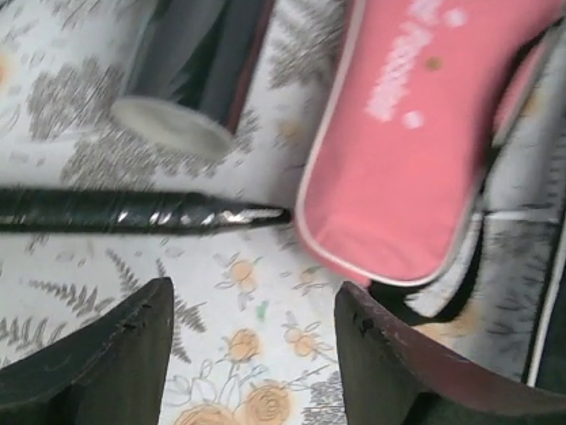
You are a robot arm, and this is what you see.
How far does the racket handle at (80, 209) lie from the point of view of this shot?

Measured from the camera, the racket handle at (80, 209) is 27.2 cm away.

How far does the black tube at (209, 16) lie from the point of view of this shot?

Measured from the camera, the black tube at (209, 16) is 26.6 cm away.

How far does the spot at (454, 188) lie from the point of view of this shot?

Measured from the camera, the spot at (454, 188) is 31.6 cm away.

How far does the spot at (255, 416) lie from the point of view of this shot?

Measured from the camera, the spot at (255, 416) is 30.7 cm away.

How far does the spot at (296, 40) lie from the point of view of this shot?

Measured from the camera, the spot at (296, 40) is 34.6 cm away.

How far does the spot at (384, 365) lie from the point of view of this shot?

Measured from the camera, the spot at (384, 365) is 9.1 cm away.

